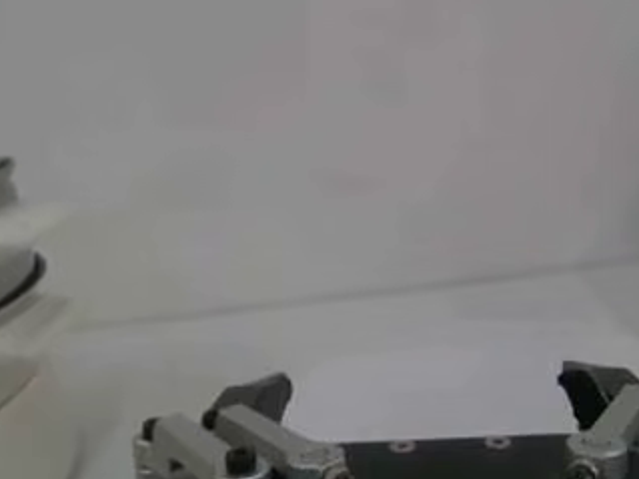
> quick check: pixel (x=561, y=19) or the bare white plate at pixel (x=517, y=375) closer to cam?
The bare white plate at pixel (x=517, y=375)
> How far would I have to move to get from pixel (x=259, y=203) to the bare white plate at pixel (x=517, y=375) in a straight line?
0.349 m
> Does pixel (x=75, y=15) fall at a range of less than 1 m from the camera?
Yes
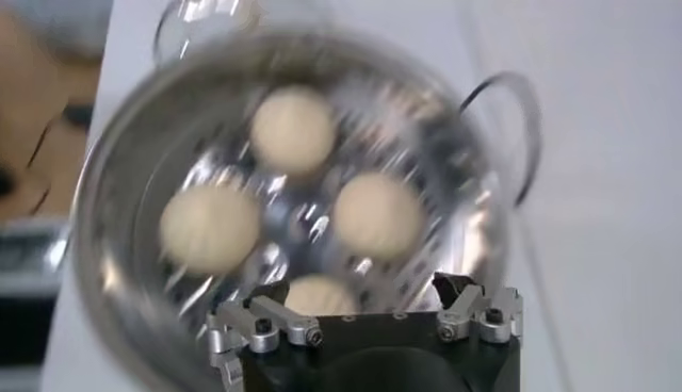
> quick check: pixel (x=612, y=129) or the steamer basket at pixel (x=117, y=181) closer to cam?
The steamer basket at pixel (x=117, y=181)
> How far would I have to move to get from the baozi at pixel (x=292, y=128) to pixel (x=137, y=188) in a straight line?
0.141 m
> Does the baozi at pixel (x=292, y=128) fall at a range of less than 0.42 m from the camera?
Yes
